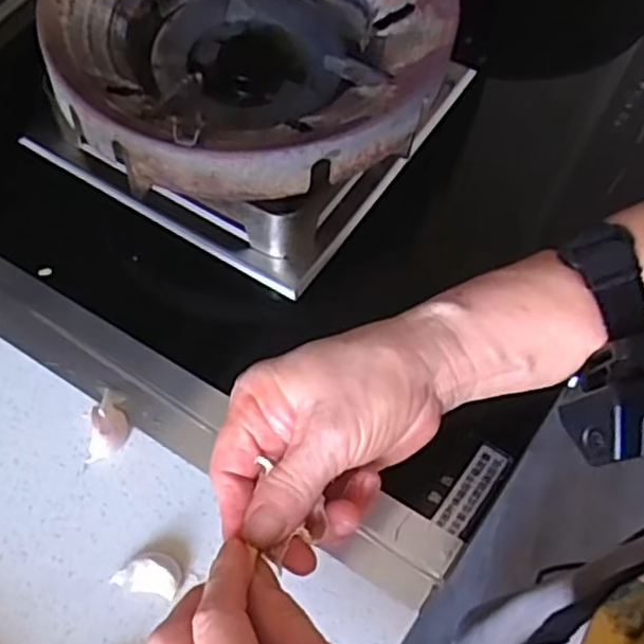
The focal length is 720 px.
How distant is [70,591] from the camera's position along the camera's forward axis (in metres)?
0.355

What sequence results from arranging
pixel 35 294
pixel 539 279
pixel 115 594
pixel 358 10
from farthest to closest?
pixel 358 10 > pixel 35 294 > pixel 115 594 > pixel 539 279

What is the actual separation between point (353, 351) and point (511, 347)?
0.224 feet

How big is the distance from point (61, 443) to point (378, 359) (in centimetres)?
21.2

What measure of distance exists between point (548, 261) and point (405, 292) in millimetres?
474

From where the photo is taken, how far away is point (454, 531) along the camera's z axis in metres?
0.389

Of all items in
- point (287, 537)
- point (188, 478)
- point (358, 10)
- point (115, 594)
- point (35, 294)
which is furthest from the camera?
point (358, 10)

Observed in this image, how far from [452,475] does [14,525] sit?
0.813 feet

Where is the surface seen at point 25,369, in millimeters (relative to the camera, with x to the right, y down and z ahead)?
(-180, 29, 421)

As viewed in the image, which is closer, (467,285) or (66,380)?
(467,285)

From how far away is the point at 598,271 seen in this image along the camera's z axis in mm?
311

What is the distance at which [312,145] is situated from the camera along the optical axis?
1.355 ft

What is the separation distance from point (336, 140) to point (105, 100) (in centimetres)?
13.9

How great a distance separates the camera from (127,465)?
39.2 centimetres

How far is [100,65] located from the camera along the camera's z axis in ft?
1.520

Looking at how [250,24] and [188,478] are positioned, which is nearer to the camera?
[188,478]

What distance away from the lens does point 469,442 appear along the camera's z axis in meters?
0.418

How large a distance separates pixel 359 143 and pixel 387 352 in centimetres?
17.7

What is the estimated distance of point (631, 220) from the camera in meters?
0.324

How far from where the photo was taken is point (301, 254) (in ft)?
1.560

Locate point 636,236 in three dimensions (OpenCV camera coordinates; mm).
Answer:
(128, -33, 318)

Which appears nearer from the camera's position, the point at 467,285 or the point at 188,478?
the point at 467,285

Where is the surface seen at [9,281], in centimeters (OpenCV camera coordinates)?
(-20.2, -2.6, 45.2)
